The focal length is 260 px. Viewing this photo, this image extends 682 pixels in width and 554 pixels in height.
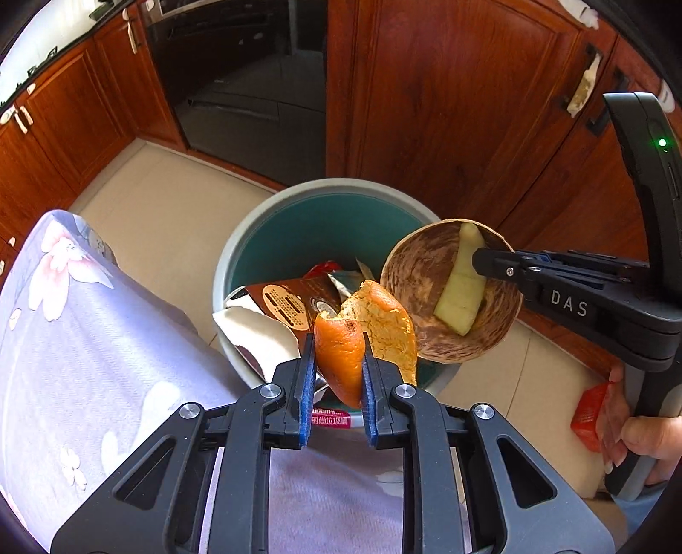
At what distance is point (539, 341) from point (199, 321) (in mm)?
1025

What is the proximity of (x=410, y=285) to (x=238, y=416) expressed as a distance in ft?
0.525

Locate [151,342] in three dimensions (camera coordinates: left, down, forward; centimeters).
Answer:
(12.7, 4.6, 14.7)

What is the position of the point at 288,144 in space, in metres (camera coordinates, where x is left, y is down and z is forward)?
(0.101, -0.300, 0.532)

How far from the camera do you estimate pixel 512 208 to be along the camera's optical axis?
35.1 centimetres

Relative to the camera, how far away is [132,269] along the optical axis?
68.8 cm

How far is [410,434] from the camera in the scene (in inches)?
2.41

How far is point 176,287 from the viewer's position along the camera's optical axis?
26.39 inches

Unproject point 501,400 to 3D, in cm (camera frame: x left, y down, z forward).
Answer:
(-47.0, 34.4, 55.9)

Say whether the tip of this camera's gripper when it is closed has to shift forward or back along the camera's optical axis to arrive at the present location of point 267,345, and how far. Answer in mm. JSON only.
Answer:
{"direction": "forward", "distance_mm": 51}

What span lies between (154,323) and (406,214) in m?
0.263

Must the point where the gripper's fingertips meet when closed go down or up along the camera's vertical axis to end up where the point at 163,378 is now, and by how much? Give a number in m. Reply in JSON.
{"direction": "down", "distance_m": 0.028}

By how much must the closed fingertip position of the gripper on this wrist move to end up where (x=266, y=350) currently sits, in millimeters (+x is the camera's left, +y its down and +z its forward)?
(48, 18, 48)

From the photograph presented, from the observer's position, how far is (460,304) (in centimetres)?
17.9

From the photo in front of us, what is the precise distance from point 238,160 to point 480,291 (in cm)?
75.1

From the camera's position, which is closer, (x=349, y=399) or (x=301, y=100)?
(x=349, y=399)

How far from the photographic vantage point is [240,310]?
191 millimetres

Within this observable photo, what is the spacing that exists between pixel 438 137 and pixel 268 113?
35.7cm

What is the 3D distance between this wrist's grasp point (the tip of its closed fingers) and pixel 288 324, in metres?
0.079

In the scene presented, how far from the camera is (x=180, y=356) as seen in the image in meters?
0.159

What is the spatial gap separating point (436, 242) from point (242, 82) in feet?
1.727

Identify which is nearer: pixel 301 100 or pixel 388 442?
pixel 388 442

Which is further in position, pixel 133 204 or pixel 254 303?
pixel 133 204

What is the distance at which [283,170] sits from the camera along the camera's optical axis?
62.9 cm

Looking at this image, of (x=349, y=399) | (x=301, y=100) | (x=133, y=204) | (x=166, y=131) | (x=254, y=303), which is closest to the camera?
(x=349, y=399)

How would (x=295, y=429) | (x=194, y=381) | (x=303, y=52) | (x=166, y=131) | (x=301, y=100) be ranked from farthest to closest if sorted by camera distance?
(x=166, y=131), (x=301, y=100), (x=303, y=52), (x=194, y=381), (x=295, y=429)

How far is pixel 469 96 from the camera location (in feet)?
0.831
